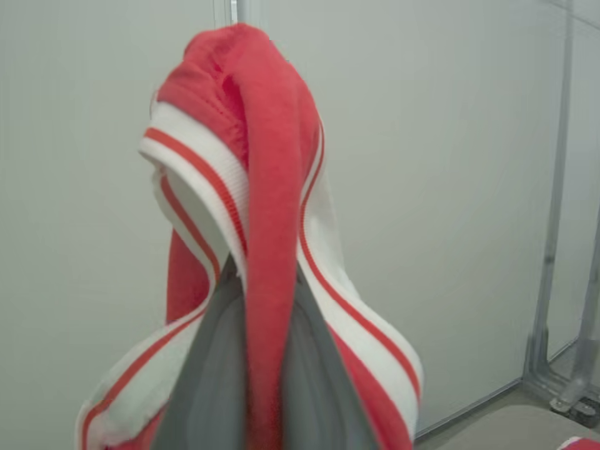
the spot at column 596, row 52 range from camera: 34.8 inches
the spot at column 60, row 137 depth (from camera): 15.2 inches
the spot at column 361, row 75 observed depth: 22.6 inches
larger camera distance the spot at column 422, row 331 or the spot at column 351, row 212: The spot at column 422, row 331
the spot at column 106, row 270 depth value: 17.4 inches
